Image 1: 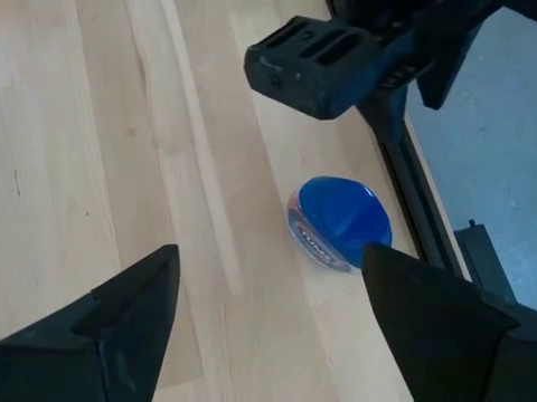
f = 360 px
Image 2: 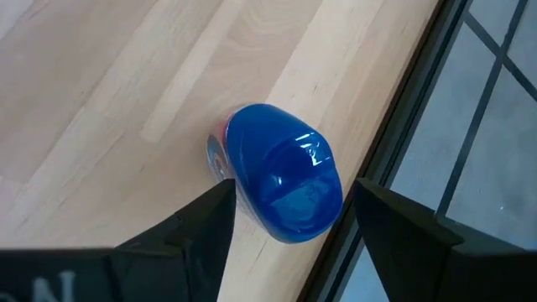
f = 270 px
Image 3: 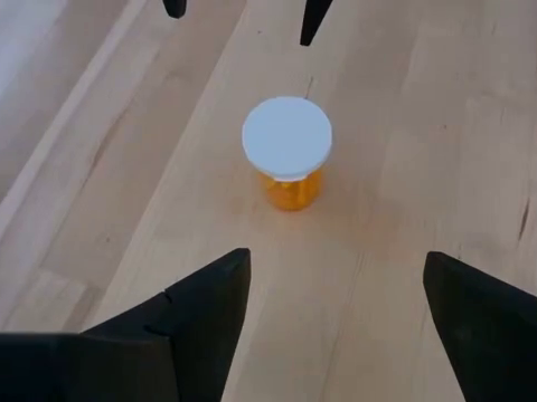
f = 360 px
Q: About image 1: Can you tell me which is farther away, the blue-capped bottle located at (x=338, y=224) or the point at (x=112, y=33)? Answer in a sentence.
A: Of the blue-capped bottle located at (x=338, y=224) and the point at (x=112, y=33), the one farther from the camera is the point at (x=112, y=33).
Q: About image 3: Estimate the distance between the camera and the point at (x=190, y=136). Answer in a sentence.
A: From the lens, the point at (x=190, y=136) is about 26.1 centimetres away.
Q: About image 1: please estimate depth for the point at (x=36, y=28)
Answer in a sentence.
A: The z-distance from the camera to the point at (x=36, y=28) is 32.4 centimetres.
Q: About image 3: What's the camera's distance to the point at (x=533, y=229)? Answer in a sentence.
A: The point at (x=533, y=229) appears at a camera distance of 21.5 centimetres.
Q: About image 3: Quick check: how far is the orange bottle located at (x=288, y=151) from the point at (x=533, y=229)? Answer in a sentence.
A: distance from the orange bottle located at (x=288, y=151) to the point at (x=533, y=229) is roughly 17.0 centimetres
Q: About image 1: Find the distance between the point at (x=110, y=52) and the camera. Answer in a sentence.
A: The distance from the camera to the point at (x=110, y=52) is 32.6 centimetres.
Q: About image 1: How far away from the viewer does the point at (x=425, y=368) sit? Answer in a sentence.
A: From where the picture was taken, the point at (x=425, y=368) is about 8.0 centimetres away.
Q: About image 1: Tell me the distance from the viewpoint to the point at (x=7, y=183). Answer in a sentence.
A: The scene depth at the point at (x=7, y=183) is 28.9 centimetres.
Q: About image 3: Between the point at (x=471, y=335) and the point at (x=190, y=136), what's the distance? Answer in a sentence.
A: Taking depth into account, the point at (x=471, y=335) and the point at (x=190, y=136) are 22.3 centimetres apart.
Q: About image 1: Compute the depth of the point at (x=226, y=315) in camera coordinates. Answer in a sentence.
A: The point at (x=226, y=315) is at a depth of 28.4 centimetres.
